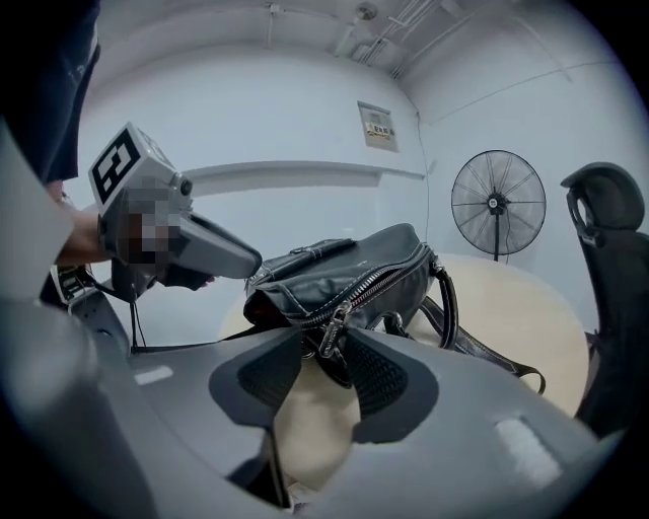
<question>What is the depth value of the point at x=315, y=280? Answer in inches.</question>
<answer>4.8 in, roughly.</answer>
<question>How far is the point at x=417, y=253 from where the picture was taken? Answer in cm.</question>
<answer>Maybe 15.6 cm.</answer>
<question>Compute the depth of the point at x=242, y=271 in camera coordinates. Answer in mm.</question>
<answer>The point at x=242, y=271 sits about 119 mm away.</answer>
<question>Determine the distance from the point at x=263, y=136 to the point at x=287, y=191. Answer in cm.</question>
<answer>Close to 45.1 cm.</answer>
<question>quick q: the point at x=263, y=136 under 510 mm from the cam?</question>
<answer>Nope</answer>
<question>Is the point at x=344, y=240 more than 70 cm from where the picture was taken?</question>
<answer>Nope</answer>
